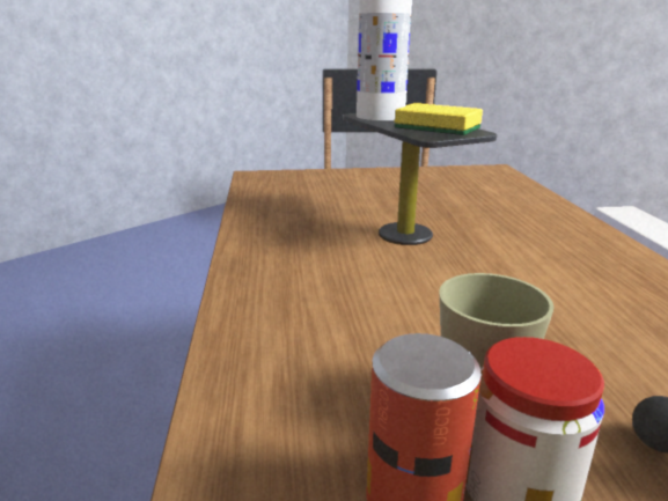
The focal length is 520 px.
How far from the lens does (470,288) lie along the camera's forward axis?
0.452 meters

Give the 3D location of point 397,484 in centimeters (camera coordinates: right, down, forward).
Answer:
(4.0, 14.5, 32.7)

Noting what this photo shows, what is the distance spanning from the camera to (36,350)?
1716 millimetres

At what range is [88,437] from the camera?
4.455 ft

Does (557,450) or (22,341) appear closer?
(557,450)

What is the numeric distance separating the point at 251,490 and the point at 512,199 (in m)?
0.798

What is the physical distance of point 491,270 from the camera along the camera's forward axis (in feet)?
2.370

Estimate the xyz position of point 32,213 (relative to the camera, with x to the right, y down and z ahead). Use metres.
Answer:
(-1.398, -0.172, 2.375)

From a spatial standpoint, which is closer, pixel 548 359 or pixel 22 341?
pixel 548 359

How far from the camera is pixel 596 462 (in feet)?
1.346

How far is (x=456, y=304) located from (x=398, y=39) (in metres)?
0.459

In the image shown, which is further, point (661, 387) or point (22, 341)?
point (22, 341)

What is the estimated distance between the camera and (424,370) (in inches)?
12.32

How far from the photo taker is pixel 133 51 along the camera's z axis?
8.162 ft

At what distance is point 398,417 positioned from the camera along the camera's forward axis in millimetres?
308

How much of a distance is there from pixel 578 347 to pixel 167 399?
1.245 meters

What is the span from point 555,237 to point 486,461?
1.870 feet
